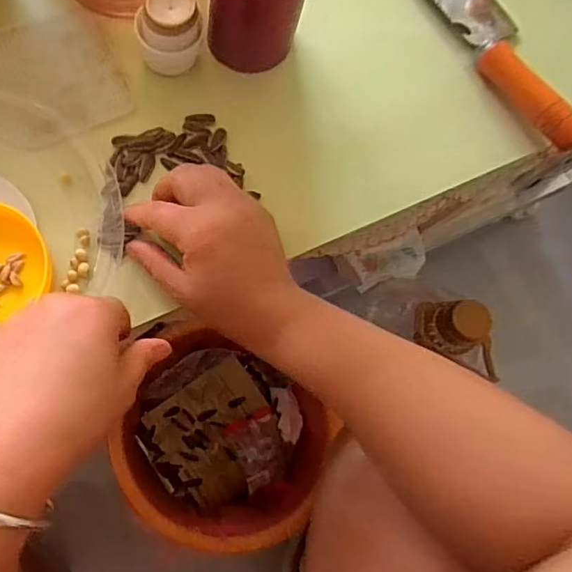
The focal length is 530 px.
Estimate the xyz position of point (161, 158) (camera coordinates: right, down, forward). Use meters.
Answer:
(-0.099, -0.096, 0.401)

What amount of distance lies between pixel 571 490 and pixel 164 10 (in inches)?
15.40

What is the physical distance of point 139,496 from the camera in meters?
0.531

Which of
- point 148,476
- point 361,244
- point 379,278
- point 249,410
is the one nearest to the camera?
point 361,244

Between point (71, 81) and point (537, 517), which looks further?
point (71, 81)

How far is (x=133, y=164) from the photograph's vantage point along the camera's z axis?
0.389m

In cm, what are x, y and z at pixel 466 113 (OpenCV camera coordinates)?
(12.7, -12.8, 45.8)

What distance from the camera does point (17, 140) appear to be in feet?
1.241

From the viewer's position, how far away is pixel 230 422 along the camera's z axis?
0.621 metres

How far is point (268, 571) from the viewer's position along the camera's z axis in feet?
2.392

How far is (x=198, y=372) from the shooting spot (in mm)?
641

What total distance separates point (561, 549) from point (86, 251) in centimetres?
33.0

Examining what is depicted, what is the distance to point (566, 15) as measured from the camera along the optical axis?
526mm

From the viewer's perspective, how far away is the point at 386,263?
0.752 meters

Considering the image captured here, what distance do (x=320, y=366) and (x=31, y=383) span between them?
17.7cm

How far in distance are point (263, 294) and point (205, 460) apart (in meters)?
0.362

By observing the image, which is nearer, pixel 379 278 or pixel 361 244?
pixel 361 244

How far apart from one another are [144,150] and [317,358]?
20.2 cm

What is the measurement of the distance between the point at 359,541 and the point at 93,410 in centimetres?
24.3

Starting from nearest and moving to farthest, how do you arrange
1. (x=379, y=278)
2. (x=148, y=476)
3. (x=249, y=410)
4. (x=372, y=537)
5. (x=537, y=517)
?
(x=537, y=517) → (x=372, y=537) → (x=148, y=476) → (x=249, y=410) → (x=379, y=278)

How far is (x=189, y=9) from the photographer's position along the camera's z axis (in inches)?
15.39

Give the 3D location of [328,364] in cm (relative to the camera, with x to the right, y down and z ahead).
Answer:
(2.1, 5.0, 33.9)

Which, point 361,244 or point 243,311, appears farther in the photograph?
point 361,244
